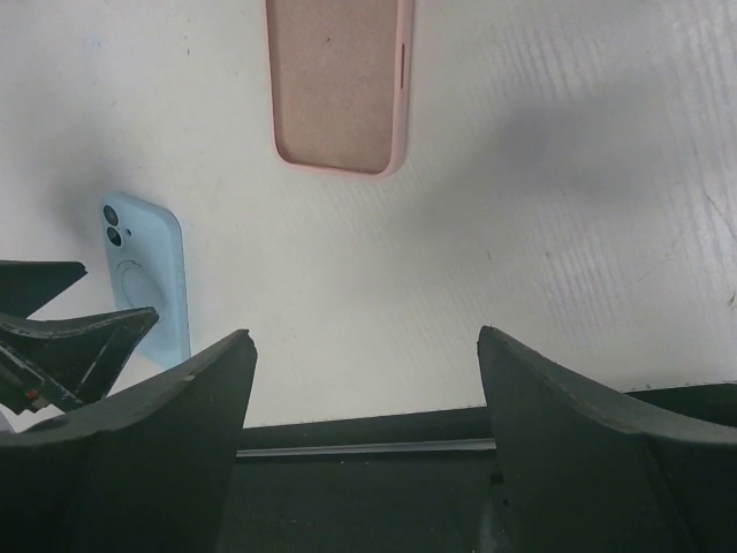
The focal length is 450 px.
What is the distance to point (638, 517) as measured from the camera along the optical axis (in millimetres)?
64

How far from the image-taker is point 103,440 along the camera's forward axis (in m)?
0.065

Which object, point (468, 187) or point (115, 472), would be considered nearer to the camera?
point (115, 472)

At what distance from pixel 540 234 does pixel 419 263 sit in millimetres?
65

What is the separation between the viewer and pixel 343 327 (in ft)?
0.951

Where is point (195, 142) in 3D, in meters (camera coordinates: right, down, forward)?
(-0.111, -0.089, 0.283)

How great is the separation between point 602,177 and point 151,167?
281 millimetres

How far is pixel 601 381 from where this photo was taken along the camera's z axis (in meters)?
0.227

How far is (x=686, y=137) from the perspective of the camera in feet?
0.562

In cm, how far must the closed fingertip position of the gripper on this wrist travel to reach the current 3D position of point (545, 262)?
11.2

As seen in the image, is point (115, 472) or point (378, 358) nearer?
point (115, 472)

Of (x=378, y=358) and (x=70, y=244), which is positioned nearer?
(x=378, y=358)

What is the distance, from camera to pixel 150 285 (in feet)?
1.147

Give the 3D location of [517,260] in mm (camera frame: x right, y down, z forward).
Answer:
(73, -11, 221)

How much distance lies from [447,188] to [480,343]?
3.97 inches

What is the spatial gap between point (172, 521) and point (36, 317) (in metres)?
0.506

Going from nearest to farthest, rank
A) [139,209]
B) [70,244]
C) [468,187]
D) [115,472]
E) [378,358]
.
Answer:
[115,472] → [468,187] → [378,358] → [139,209] → [70,244]

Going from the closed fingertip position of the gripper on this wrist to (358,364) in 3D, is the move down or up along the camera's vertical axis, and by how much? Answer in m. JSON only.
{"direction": "down", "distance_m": 0.037}

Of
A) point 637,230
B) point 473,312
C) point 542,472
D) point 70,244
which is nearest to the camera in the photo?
point 542,472

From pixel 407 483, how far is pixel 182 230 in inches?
9.54

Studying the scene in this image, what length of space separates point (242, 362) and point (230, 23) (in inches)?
7.72

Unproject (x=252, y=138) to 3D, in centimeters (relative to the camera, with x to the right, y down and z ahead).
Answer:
(-6.9, -8.4, 26.2)

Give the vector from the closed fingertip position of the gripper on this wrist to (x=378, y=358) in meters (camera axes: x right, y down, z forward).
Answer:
(0.007, 0.031, 0.138)

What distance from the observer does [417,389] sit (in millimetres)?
284

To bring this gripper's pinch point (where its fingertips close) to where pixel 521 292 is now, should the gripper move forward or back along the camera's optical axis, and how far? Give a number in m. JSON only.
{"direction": "forward", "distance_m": 0.077}

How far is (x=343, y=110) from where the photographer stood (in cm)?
22.8

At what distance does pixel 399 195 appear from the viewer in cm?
23.5
